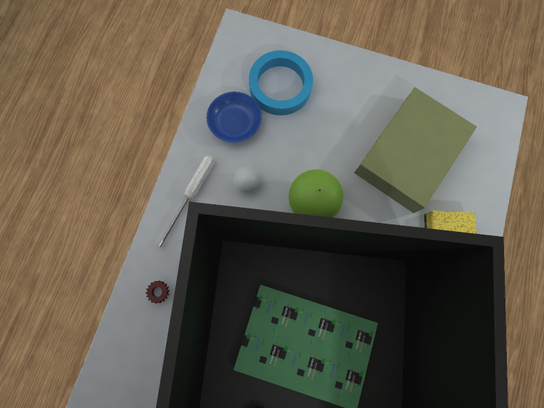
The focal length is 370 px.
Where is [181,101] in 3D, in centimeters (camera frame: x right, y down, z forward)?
(-36.1, -40.8, 148.7)

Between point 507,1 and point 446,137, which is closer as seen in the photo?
point 446,137

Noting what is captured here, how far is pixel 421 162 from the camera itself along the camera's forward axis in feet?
1.828

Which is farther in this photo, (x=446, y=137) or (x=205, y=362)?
(x=446, y=137)

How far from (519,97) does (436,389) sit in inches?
19.54

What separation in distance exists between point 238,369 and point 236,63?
0.479 m

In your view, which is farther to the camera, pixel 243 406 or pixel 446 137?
pixel 446 137

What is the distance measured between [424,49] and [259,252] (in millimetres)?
1397

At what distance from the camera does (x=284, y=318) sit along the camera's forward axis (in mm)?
526

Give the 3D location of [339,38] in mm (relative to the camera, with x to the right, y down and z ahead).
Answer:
(282, -694, 1565)

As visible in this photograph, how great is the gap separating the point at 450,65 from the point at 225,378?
1.537 m

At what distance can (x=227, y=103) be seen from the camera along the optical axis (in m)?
0.608

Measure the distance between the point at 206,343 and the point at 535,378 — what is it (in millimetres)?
1336

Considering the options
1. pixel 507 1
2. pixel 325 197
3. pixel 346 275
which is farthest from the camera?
pixel 507 1

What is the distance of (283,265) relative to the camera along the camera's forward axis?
0.559 metres

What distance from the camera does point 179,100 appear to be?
4.881 ft

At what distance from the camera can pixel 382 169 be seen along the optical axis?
553 mm

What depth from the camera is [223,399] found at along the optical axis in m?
0.518

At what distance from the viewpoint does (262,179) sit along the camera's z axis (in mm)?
590

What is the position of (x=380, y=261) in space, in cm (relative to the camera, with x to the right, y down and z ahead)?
(16.4, 8.6, 56.4)

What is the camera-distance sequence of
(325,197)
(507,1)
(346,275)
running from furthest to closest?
(507,1) → (346,275) → (325,197)

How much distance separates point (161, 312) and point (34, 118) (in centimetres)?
128.8

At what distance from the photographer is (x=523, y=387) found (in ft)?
4.233
